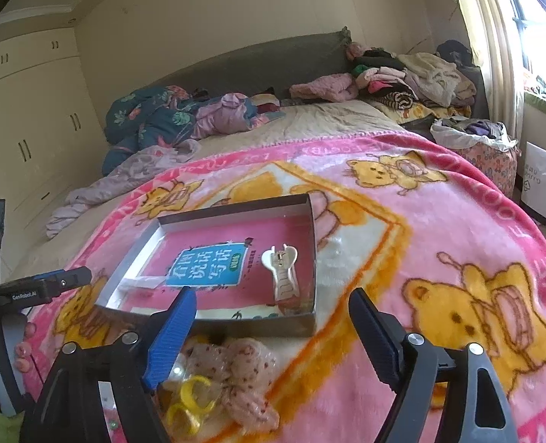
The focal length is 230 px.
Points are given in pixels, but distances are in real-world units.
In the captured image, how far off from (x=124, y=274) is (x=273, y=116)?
1.232 meters

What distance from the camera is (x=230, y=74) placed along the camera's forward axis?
175.4 cm

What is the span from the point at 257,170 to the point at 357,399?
54.8 cm

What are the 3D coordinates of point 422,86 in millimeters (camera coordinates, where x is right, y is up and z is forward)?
(984, 901, 1118)

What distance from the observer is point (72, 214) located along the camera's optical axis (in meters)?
0.829

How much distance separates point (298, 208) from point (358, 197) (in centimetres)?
11.1

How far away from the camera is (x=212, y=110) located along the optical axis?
3.985 feet

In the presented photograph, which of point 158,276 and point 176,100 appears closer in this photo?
point 158,276

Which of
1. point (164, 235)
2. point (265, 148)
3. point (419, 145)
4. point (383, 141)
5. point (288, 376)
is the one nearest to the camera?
point (288, 376)

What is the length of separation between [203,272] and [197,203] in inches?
9.54

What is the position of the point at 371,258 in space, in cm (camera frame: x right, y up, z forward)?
(12.3, -4.5, 27.3)

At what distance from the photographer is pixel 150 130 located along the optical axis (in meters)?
1.150

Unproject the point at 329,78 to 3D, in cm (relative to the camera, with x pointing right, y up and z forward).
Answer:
(40.2, 102.6, 141.4)

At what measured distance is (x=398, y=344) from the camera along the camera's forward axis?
6.9cm

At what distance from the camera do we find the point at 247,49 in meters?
1.649

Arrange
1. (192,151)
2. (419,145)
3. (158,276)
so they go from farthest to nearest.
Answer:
1. (192,151)
2. (419,145)
3. (158,276)

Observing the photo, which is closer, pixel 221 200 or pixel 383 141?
pixel 221 200

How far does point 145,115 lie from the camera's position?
1.177 meters

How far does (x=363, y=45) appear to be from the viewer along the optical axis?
1.416 metres

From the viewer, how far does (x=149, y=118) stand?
1.178 m

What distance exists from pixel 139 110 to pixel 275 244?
4.578 feet

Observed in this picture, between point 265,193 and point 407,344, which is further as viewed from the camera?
point 265,193

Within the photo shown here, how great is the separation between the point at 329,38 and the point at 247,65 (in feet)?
2.465
